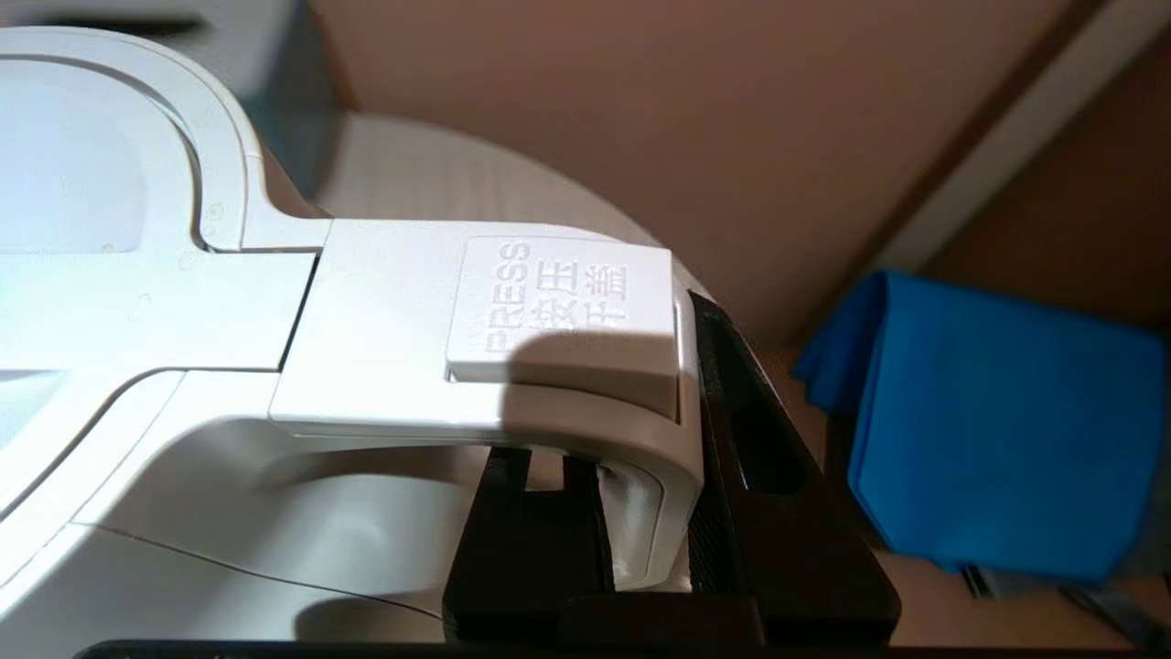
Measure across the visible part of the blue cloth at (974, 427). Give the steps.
Physical size ≈ 24.2 cm
Edges: (943, 567), (1003, 297)
Apparent size = √((1003 − 943)² + (567 − 297)²) = 277 px
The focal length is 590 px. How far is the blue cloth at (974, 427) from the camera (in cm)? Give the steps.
Depth = focal length × physical size / apparent size = 590 × 24.2 / 277 = 51.5 cm
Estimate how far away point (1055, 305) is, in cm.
54.5
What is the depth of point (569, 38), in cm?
37.9
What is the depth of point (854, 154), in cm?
47.6
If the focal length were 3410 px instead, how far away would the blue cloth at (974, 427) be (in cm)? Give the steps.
Depth = focal length × physical size / apparent size = 3410 × 24.2 / 277 = 297.9 cm
